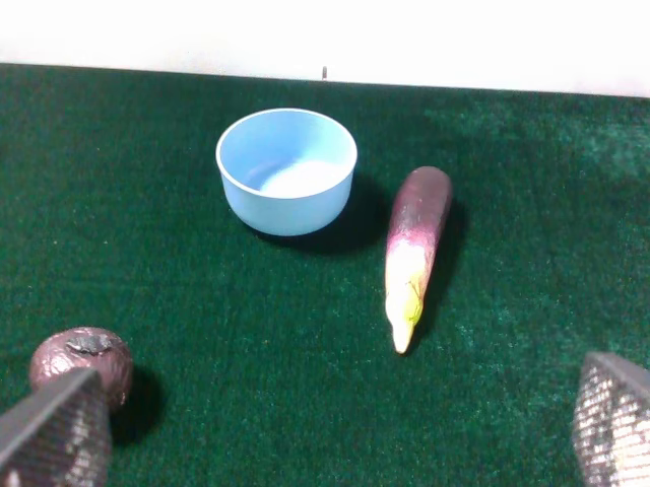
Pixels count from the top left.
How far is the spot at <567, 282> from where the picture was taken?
about 20 in
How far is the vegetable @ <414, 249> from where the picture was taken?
about 18 in
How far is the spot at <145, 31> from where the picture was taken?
about 26 in
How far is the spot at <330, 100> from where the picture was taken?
about 26 in
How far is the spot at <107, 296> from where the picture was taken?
about 18 in
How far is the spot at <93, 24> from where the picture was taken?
about 26 in
